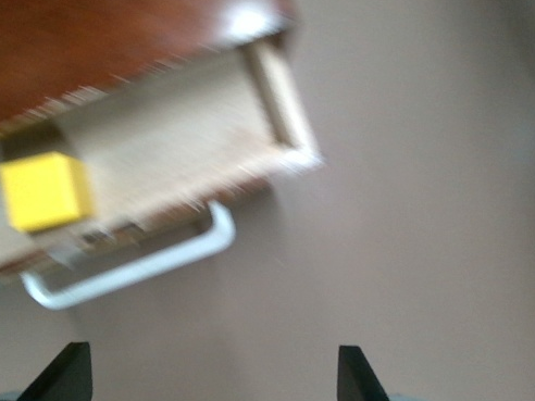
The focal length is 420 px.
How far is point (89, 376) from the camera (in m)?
0.150
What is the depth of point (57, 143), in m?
0.362
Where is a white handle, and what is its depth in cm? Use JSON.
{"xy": [218, 238], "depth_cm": 34.5}
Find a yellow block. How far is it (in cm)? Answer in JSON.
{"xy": [44, 185], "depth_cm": 32.0}
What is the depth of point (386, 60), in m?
0.496
